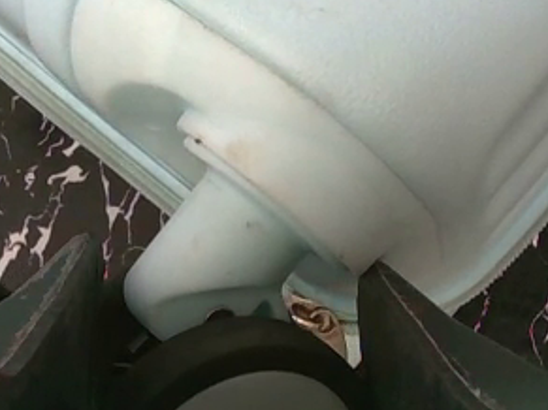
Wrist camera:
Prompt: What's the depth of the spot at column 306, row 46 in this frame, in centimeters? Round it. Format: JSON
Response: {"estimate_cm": 12}

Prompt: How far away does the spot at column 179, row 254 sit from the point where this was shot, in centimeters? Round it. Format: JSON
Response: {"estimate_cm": 13}

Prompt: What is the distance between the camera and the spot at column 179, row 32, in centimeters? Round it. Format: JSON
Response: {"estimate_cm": 13}

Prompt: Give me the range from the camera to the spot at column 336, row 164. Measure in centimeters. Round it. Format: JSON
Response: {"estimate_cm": 12}

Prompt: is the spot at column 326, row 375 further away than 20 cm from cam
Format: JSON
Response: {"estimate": false}

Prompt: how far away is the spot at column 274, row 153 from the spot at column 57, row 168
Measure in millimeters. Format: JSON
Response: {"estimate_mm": 302}

